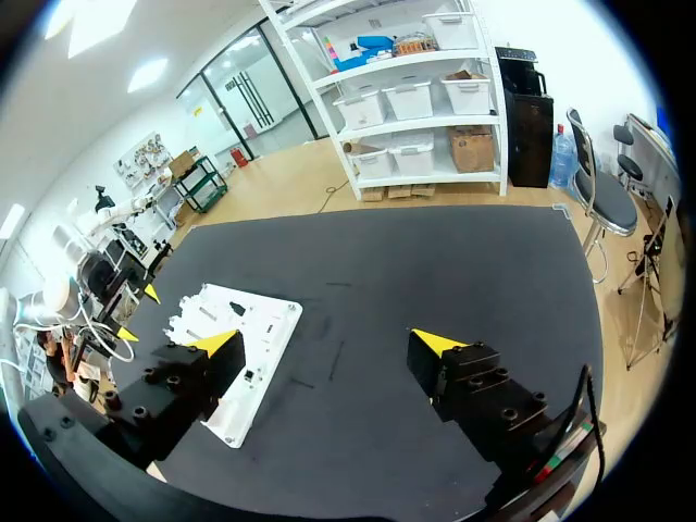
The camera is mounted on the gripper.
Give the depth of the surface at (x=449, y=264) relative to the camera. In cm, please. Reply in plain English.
That's 30.5 cm.
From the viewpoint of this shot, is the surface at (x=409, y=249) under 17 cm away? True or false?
false
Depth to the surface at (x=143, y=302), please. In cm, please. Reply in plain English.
Its depth is about 62.3 cm.
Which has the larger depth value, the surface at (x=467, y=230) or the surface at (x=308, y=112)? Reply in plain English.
Probably the surface at (x=308, y=112).
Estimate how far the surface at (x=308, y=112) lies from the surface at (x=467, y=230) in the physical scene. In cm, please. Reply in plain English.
About 327.8 cm apart.
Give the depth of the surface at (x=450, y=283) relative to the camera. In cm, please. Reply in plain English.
Close to 28.5 cm.
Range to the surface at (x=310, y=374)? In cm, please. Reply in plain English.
It's roughly 27.4 cm from the lens.
